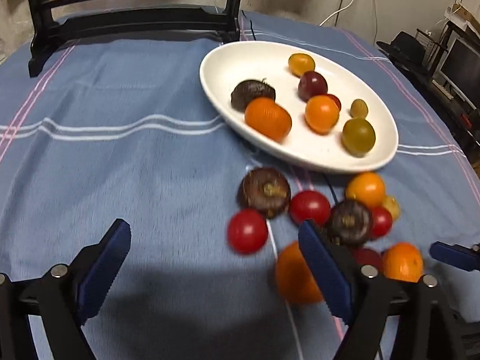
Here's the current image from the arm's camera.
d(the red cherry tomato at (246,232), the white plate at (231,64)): 23.5 centimeters.
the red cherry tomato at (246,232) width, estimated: 2.7 centimeters.
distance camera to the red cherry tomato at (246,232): 15.0 centimeters.
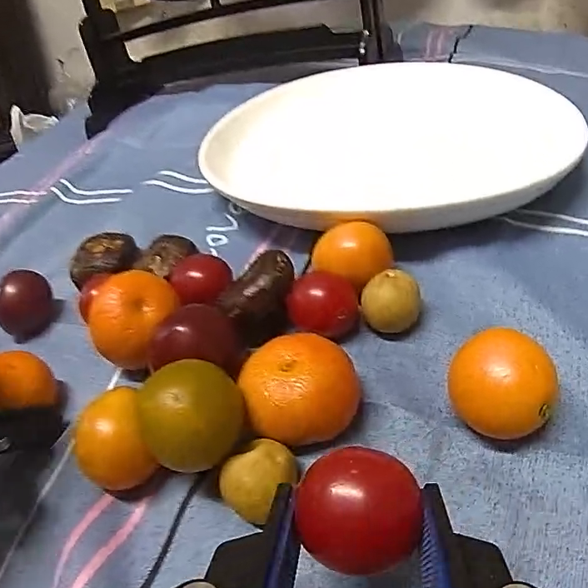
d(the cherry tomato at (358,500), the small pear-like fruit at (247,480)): 6.4 centimeters.
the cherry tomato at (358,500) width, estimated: 2.8 centimeters.
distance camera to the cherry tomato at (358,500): 10.6 centimeters.
